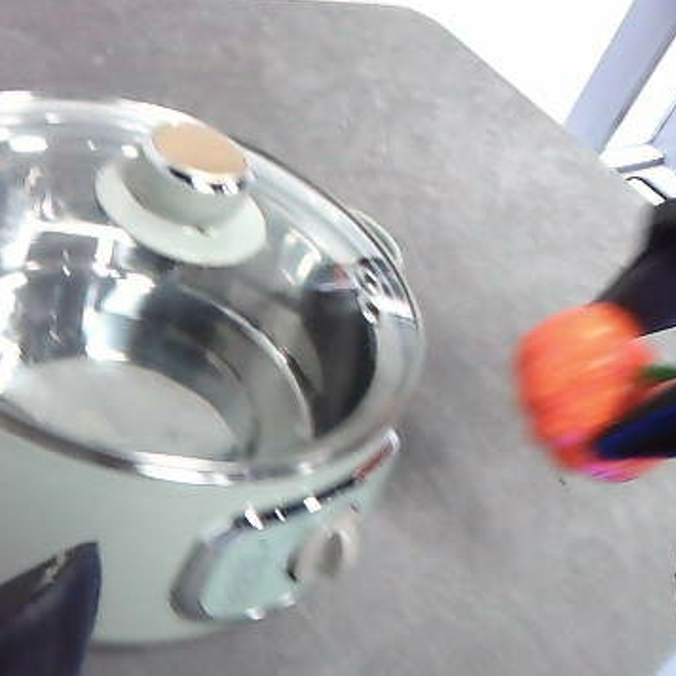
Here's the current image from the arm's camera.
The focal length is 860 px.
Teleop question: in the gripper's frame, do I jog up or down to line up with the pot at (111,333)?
down
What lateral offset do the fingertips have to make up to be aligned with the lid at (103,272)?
left 154mm
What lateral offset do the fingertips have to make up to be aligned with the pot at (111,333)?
left 160mm
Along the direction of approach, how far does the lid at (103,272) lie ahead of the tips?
338mm
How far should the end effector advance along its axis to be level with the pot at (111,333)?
354mm
